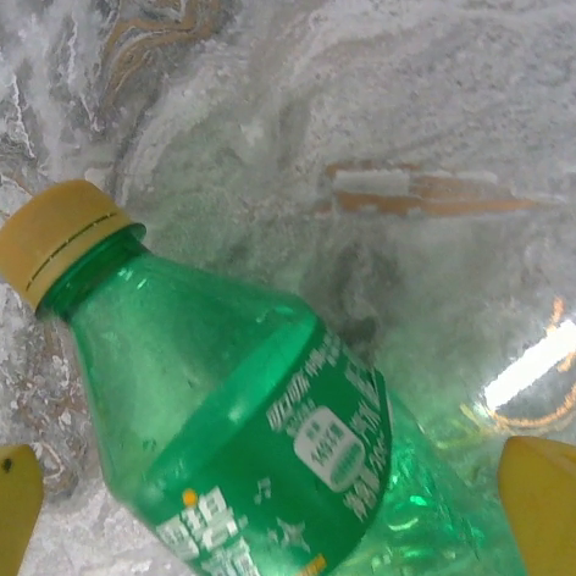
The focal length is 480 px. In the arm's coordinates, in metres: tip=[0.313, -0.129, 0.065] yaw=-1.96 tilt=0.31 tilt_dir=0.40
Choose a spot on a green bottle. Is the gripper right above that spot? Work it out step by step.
Green bottle: at (265, 453)
Spot straight below the gripper: (270, 464)
Gap right in the picture ≈ 0.001 m
Gap up in the picture ≈ 0.007 m
Picture right, in the arm's axes = (cos(yaw), sin(yaw)) = (cos(-1.96), sin(-1.96)) = (-0.379, -0.925)
Picture up, in the arm's axes = (-sin(yaw), cos(yaw)) = (0.925, -0.379)
Move = gap right × picture right + gap up × picture up = 0.001 × (-0.379, -0.925) + 0.007 × (0.925, -0.379) = (0.006, -0.004) m
New position = tip + move = (0.313, -0.129) + (0.006, -0.004) = (0.319, -0.133) m
Length of the move = √(0.006² + (-0.004)²) = 0.007 m
Lined up (within 0.02 m)? 0.007 < 0.02, so yes
